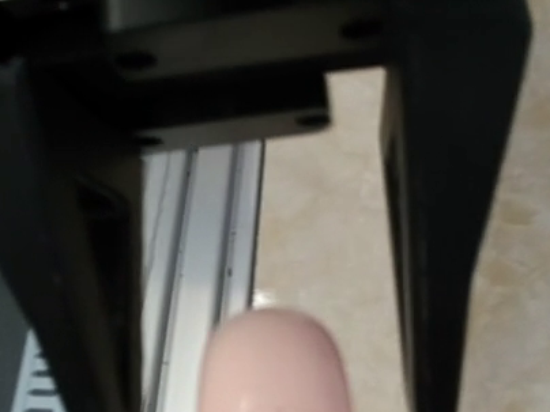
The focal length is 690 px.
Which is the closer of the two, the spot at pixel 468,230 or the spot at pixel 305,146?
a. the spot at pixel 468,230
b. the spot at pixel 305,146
a
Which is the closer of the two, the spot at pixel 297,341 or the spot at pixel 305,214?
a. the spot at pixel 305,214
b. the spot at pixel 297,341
b
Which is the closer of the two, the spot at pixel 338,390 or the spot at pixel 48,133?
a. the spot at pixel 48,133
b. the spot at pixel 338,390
b
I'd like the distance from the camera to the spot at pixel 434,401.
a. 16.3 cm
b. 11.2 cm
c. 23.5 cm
b
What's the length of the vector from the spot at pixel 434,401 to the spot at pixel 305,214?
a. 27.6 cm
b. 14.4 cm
a
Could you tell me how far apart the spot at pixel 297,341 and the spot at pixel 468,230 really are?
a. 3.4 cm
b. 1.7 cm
a
